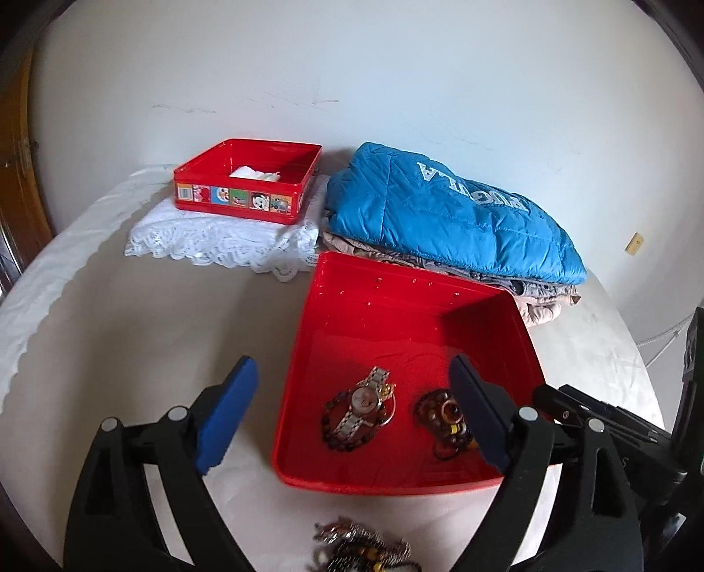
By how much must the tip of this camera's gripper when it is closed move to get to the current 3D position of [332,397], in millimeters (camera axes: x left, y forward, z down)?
(20, 115, 69)

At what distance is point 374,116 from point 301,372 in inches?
20.15

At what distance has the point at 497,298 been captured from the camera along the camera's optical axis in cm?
31.9

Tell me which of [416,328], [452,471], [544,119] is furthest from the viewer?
[544,119]

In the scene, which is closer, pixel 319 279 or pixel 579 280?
pixel 319 279

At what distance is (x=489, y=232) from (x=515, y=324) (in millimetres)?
148

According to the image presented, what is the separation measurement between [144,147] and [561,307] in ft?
3.629

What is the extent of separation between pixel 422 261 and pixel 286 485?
0.315 metres

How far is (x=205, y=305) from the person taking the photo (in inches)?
11.30

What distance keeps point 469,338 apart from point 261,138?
0.581 meters

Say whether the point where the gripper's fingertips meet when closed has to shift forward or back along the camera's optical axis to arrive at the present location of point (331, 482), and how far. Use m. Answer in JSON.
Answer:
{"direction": "forward", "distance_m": 0.055}

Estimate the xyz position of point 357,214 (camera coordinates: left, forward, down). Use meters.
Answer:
(-0.004, 0.344, -0.097)

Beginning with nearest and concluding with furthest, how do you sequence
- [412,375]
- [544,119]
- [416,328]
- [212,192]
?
[412,375]
[416,328]
[212,192]
[544,119]

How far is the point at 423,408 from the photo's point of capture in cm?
24.8

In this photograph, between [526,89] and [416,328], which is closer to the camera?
[416,328]

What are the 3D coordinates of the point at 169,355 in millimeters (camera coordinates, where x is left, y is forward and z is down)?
(195, 231, 69)

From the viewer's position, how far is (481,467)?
208 millimetres

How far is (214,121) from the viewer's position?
485 mm

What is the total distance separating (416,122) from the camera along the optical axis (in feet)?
1.595

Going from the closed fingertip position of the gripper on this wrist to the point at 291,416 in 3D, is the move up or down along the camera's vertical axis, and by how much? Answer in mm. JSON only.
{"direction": "down", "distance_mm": 79}

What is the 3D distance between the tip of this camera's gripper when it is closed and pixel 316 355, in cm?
15.5

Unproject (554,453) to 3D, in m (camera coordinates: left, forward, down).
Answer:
(-0.062, 0.054, 0.051)

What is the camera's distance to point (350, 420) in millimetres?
223

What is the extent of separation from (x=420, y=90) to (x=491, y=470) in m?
0.640

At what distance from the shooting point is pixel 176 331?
25.3 cm

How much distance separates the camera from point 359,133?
0.512m

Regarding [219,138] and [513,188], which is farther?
[513,188]
